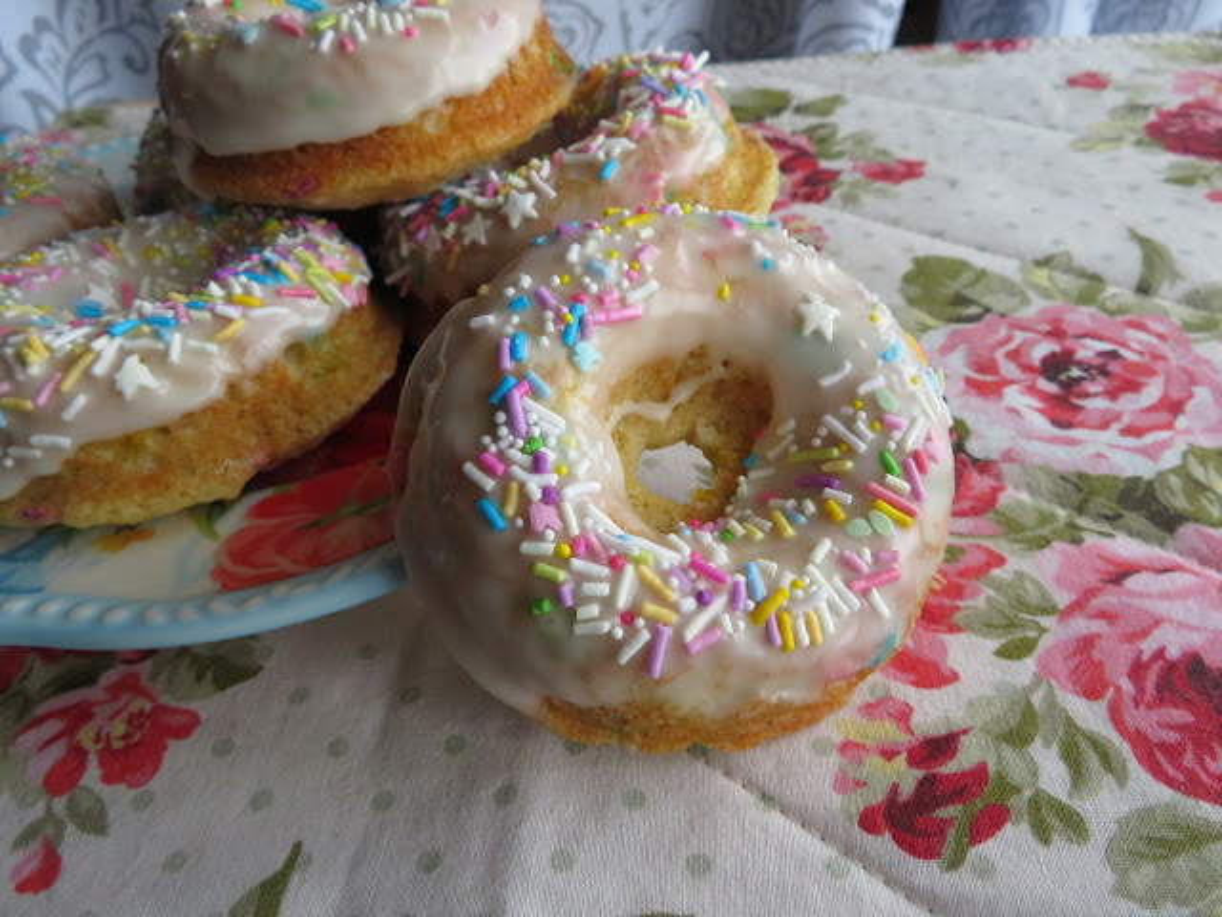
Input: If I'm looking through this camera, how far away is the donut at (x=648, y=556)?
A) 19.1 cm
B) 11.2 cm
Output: A) 19.1 cm
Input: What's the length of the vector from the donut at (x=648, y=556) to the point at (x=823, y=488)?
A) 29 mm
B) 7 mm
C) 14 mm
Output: A) 29 mm
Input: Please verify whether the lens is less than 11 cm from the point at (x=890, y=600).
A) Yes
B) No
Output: B) No
